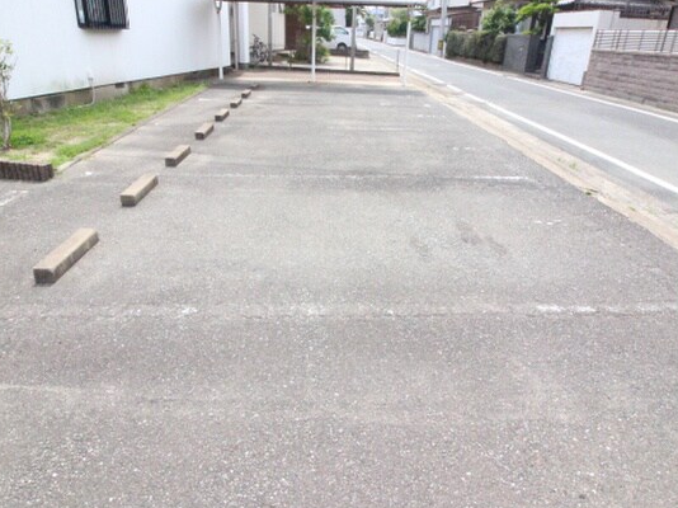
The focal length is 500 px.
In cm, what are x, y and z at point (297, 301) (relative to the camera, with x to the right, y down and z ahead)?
(-26, 30, 327)

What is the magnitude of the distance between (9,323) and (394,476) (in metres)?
2.38

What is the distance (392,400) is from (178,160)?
478 centimetres

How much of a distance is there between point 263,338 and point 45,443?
3.67 ft

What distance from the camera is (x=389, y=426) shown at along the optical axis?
2.30m

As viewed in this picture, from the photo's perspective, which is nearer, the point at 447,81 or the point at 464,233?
the point at 464,233

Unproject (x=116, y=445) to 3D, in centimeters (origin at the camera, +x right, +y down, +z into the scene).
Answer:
(-93, 80, 217)

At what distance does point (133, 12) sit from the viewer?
10830 millimetres

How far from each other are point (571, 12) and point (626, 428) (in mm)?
22873

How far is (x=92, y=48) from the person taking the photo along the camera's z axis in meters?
9.59

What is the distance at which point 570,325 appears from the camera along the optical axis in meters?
3.08

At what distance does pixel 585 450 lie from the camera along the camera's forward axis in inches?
86.5

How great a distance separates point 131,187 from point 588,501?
182 inches

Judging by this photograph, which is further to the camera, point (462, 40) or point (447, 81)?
point (462, 40)

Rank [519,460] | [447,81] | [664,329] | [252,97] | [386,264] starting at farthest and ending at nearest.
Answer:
1. [447,81]
2. [252,97]
3. [386,264]
4. [664,329]
5. [519,460]

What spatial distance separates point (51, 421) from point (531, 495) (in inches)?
80.5

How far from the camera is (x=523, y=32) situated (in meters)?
23.5

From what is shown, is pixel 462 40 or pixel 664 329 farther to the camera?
pixel 462 40

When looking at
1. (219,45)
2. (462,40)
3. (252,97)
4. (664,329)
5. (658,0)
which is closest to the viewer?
(664,329)

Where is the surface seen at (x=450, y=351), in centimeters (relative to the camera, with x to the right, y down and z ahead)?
(61, 53, 282)

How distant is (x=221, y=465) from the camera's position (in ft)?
6.84

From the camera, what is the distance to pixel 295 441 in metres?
2.20

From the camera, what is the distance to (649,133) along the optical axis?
965 centimetres
